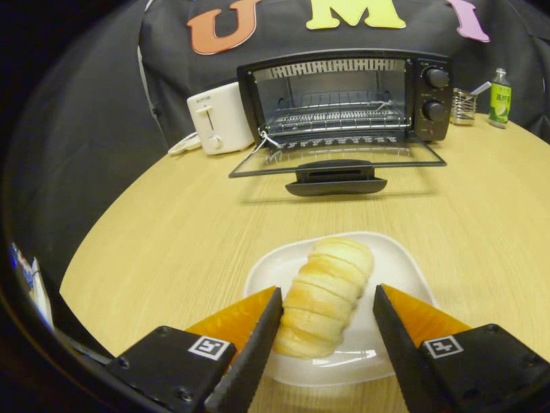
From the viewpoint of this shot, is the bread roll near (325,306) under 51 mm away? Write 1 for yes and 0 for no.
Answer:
0
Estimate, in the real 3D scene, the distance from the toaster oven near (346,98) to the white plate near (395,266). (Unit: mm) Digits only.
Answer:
455
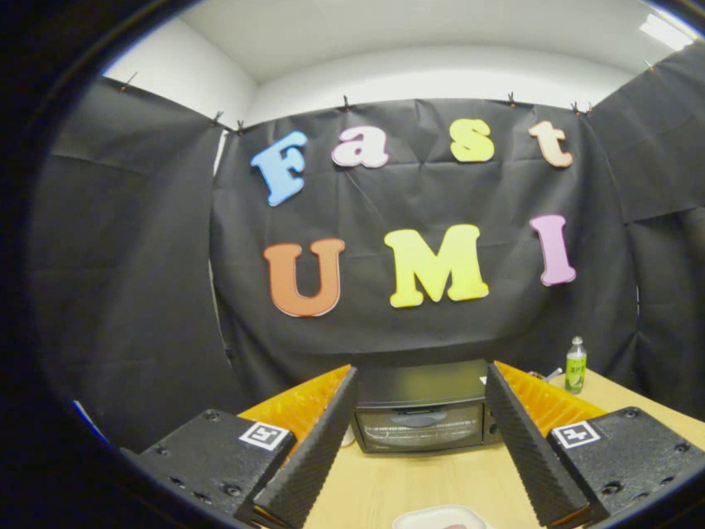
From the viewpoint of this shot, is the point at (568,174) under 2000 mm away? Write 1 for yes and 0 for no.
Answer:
1
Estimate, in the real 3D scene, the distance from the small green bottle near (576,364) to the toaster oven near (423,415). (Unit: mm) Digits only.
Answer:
457
